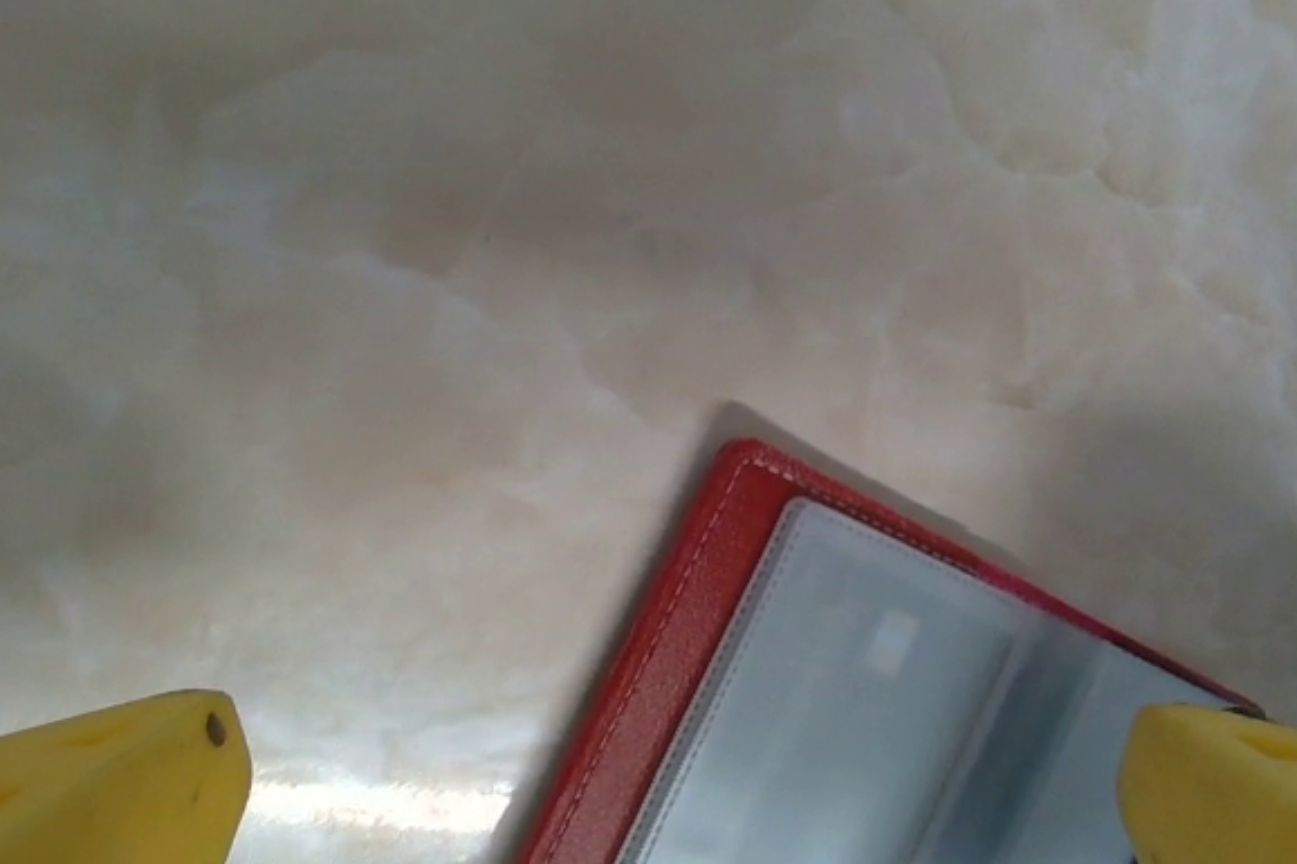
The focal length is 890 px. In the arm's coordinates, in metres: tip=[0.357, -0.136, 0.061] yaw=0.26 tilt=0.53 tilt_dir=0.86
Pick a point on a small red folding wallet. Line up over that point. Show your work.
Small red folding wallet: at (849, 743)
Going straight down, the gripper lands at: (551, 598)
Error right in the image ≈ 0.055 m
Error up in the image ≈ -0.036 m
Image right, in the arm's axes = (cos(yaw), sin(yaw)) = (cos(0.26), sin(0.26)) = (0.966, 0.257)
Image up, in the arm's axes = (-sin(yaw), cos(yaw)) = (-0.257, 0.966)
Move = error right × image right + error up × image up = 0.055 × (0.966, 0.257) + (-0.036) × (-0.257, 0.966) = (0.062, -0.021) m
Target = tip + move = (0.357, -0.136) + (0.062, -0.021) = (0.419, -0.157) m
Distance to move = √(0.062² + (-0.021)²) = 0.065 m
Lined up before the move (within 0.02 m)? 0.065 ≥ 0.02, so no
